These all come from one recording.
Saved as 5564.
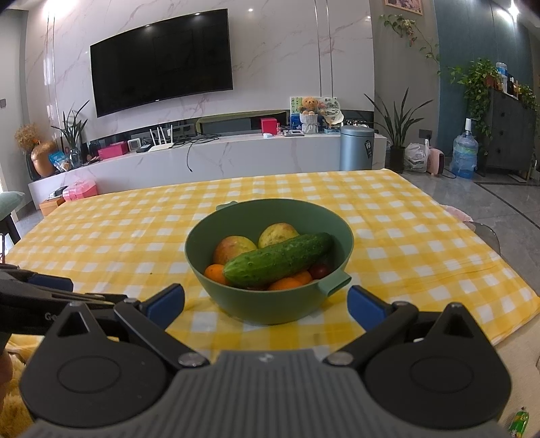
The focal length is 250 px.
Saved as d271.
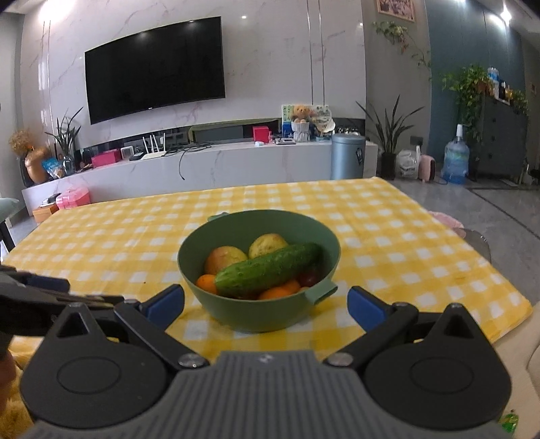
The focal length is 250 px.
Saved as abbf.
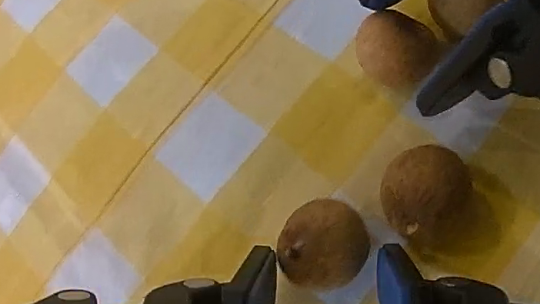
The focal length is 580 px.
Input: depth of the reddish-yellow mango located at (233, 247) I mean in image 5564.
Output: I'd say 0.311 m.
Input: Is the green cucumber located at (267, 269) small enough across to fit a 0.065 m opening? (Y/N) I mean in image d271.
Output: Y
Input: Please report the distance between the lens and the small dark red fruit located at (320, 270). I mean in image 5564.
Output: Roughly 0.302 m.
